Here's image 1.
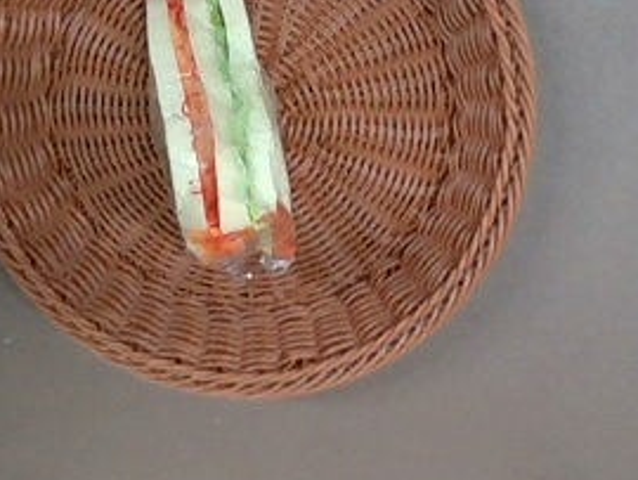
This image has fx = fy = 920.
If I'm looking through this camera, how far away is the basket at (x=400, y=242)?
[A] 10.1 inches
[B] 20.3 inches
B
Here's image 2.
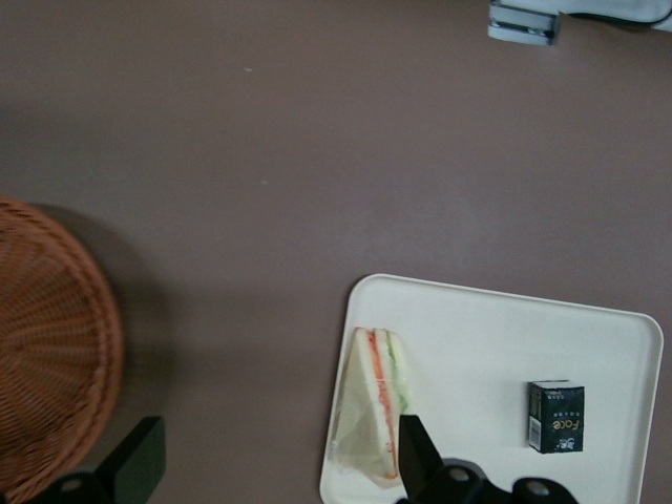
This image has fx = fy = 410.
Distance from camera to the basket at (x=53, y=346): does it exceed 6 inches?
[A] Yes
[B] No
A
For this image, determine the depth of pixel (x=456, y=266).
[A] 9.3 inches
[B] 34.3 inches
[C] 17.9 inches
C
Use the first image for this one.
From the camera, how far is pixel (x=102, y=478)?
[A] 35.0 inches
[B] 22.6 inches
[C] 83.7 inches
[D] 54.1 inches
B
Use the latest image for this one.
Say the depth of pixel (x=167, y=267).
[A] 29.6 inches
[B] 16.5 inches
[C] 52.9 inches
B
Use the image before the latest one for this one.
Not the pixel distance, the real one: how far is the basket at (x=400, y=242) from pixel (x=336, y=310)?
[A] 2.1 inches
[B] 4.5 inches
A
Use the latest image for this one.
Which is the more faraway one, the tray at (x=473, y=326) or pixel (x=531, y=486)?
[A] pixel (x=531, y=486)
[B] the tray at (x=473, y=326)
B
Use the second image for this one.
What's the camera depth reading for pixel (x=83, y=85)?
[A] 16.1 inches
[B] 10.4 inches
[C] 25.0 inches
A
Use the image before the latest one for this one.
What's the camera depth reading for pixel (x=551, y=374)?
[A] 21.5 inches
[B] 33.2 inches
A
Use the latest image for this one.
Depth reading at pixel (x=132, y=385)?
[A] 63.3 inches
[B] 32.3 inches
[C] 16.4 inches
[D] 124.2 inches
C
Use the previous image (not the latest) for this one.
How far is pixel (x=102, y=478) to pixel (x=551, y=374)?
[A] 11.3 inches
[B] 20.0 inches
A
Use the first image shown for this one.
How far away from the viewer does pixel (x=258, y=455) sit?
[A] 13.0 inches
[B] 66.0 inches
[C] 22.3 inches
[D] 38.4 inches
C
